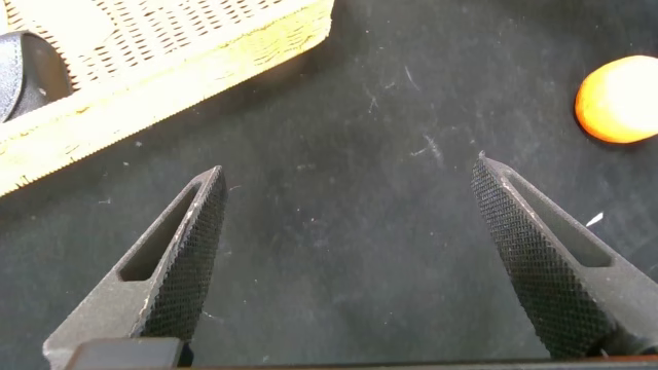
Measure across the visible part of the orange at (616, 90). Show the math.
True size ≈ 7.1 cm
Endpoints: (616, 61), (616, 142)
Size in pixels = 142 - 61 = 81 px
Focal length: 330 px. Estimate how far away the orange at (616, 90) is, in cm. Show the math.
Depth = focal length · true size / size in pixels = 330 · 7.1 / 81 = 28.9 cm
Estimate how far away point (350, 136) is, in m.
0.280
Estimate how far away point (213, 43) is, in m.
0.210
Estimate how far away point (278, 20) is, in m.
0.225
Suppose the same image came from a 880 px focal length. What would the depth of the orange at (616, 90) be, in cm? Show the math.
Depth = focal length · true size / size in pixels = 880 · 7.1 / 81 = 77.1 cm
